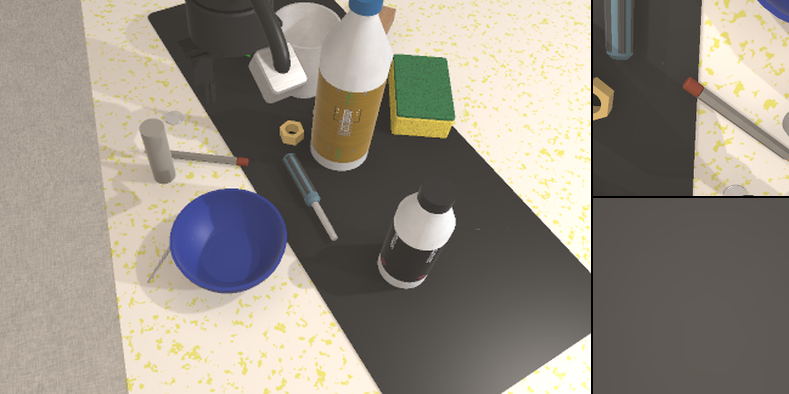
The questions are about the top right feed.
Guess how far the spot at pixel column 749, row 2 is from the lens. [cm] 17.4 centimeters
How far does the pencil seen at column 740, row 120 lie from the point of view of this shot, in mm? 192 millimeters
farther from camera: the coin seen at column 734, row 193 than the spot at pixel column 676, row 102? Yes
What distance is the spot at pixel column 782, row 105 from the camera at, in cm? 20.0 centimeters
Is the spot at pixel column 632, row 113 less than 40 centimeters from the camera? Yes
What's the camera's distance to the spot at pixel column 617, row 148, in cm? 21.0 centimeters
